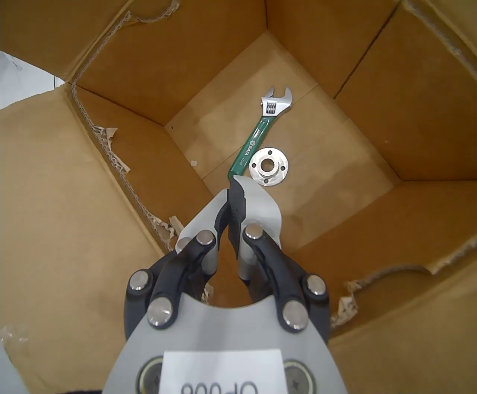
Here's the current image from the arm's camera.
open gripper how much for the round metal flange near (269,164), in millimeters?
57 millimeters
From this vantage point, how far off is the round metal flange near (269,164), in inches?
10.4 inches
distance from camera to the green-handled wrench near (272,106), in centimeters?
24.9 centimeters
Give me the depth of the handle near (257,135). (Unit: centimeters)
25.6 centimeters
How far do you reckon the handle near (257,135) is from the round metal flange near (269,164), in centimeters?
4.5 centimeters
